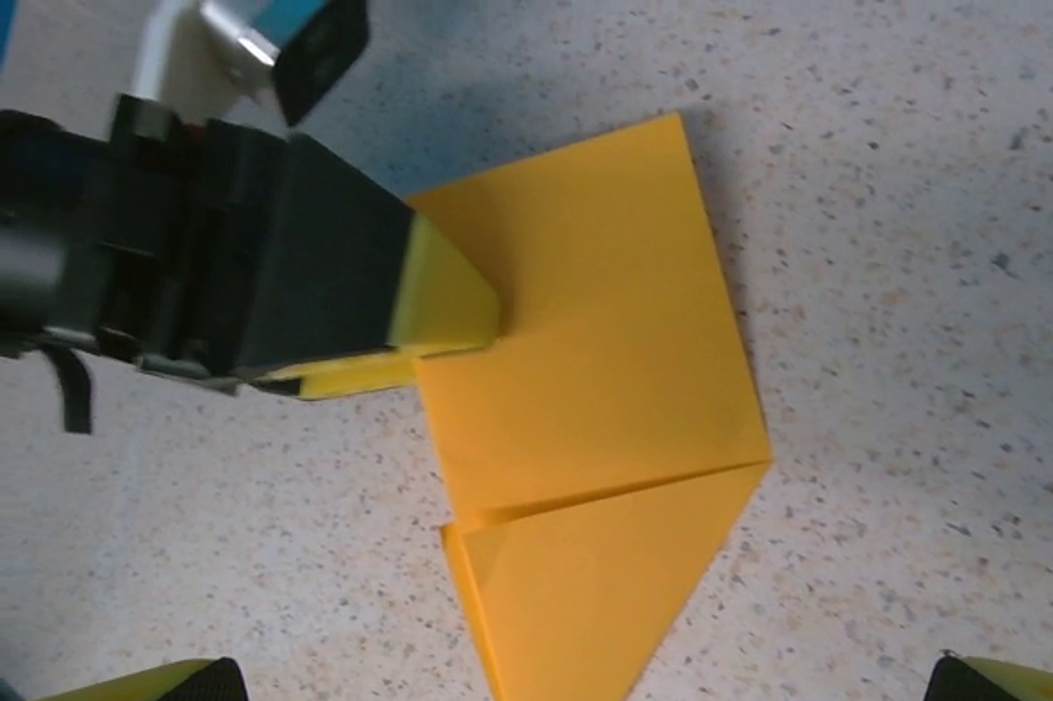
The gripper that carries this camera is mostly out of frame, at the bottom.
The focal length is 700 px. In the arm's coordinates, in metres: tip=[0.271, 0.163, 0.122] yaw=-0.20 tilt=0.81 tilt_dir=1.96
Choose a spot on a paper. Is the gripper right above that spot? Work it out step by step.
Paper: pixel (589, 375)
Going straight down, the gripper lands at: (795, 627)
Offset right in the picture ~ -0.052 m
Offset up in the picture ~ 0.074 m
Picture right, in the arm's axes = (cos(yaw), sin(yaw)) = (cos(-0.20), sin(-0.20)) = (0.980, -0.199)
Picture up, in the arm's axes = (-sin(yaw), cos(yaw)) = (0.199, 0.980)
Move = offset right * picture right + offset up * picture up = -0.052 * (0.980, -0.199) + 0.074 * (0.199, 0.980) = (-0.036, 0.083) m
New position = tip + move = (0.271, 0.163) + (-0.036, 0.083) = (0.235, 0.246) m
Length of the move = sqrt((-0.036)**2 + 0.083**2) = 0.090 m
Lined up (within 0.02 m)? 0.090 >= 0.02, so no
